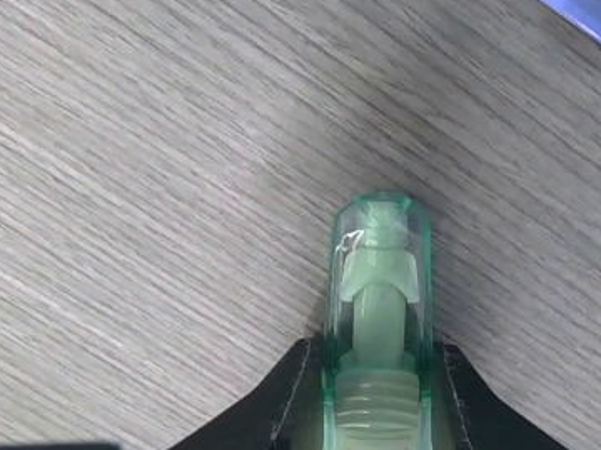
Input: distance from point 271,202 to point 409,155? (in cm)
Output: Roughly 3.2cm
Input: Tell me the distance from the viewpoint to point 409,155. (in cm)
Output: Roughly 13.9cm
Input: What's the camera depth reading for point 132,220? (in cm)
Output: Roughly 15.1cm
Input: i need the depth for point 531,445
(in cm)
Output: Roughly 8.1cm
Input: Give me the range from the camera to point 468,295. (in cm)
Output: Roughly 14.4cm
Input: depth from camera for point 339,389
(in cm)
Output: Roughly 13.4cm
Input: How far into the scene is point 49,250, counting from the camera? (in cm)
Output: Roughly 15.5cm
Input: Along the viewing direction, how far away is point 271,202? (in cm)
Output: Roughly 14.6cm
